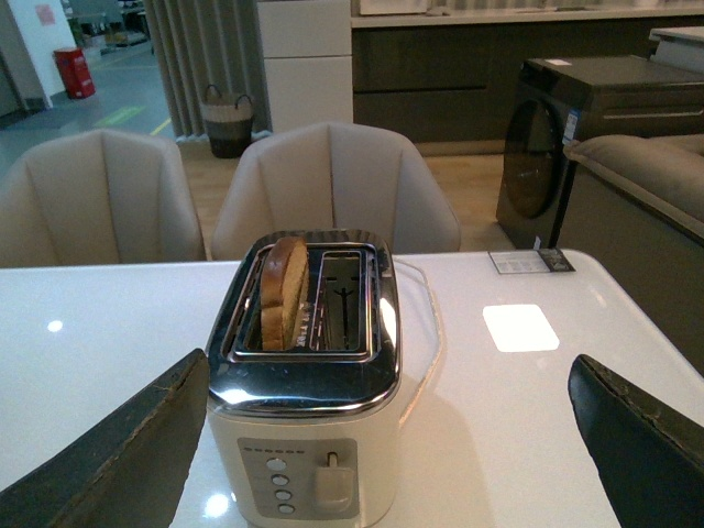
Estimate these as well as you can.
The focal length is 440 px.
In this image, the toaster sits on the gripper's left.
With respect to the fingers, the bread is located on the left.
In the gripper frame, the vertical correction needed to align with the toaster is 17.6 cm down.
